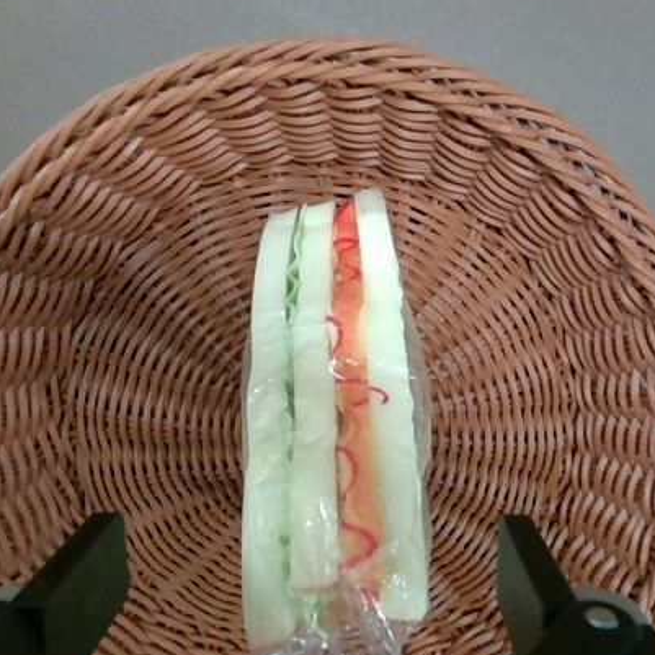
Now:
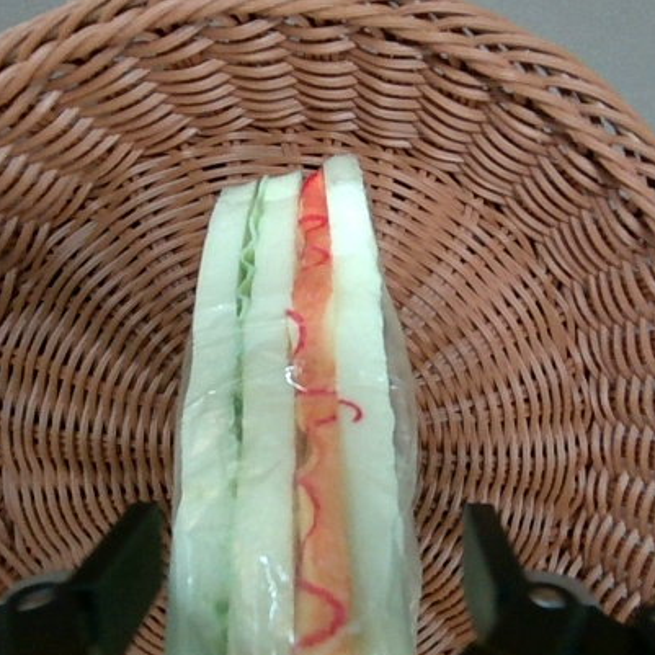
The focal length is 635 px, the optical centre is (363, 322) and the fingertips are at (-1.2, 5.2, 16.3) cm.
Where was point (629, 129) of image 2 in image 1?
[605, 173]
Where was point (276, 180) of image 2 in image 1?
[314, 208]
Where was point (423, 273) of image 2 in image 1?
[435, 285]
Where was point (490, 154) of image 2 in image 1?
[491, 188]
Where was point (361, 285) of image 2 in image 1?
[387, 296]
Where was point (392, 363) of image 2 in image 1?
[411, 359]
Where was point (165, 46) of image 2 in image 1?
[229, 102]
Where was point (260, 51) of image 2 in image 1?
[304, 105]
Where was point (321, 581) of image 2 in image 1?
[359, 521]
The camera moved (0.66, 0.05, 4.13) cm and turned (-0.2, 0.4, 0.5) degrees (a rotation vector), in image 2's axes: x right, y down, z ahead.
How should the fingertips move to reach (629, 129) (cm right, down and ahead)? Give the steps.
Same point in image 1: (605, 173)
Lens distortion: small
Without the rotation = (605, 173) rotated by (0.2, -0.4, -0.5) degrees = (599, 169)
Disparity in y = 169 - 129 = 40 px
Pixels from centre = 169 - 322 = -153 px
Depth = (focal length × move down - pixels from centre × move ahead) / disparity = (635 × 0.05 - (-153) × 4.13) / 40 = (31.75 - (-631.89)) / 40 = 663.64 / 40 = 16.6 cm
Right of the camera = (x - centre x) × depth / focal length = (629 - 363) × 16.6 / 635 = 7.0 cm
Down from the camera = (y - centre y) × depth / focal length = (129 - 322) × 16.6 / 635 = -5.0 cm
From the fingertips = (right, down, depth) - fingertips = (7.0, -5.0, 16.6) - (-1.2, 5.2, 16.3) = (8.2, -10.2, 0.3) cm
Would the fingertips close on that exact spot? no
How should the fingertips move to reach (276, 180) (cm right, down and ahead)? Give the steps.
Same point in image 1: (314, 208)
Lens distortion: small
Without the rotation = (314, 208) rotated by (0.2, -0.4, -0.5) degrees = (309, 206)
Disparity in x = 309 - 276 = 33 px
Pixels from centre = 309 - 363 = -54 px
Depth = (focal length × move right - pixels from centre × move ahead) / disparity = (635 × 0.66 - (-54) × 4.13) / 33 = (419.1 - (-223.02)) / 33 = 642.12 / 33 = 19.5 cm
Right of the camera = (x - centre x) × depth / focal length = (276 - 363) × 19.5 / 635 = -2.7 cm
Down from the camera = (y - centre y) × depth / focal length = (180 - 322) × 19.5 / 635 = -4.4 cm
From the fingertips = (right, down, depth) - fingertips = (-2.7, -4.4, 19.5) - (-1.2, 5.2, 16.3) = (-1.5, -9.6, 3.2) cm
Would the fingertips close on that exact spot? no
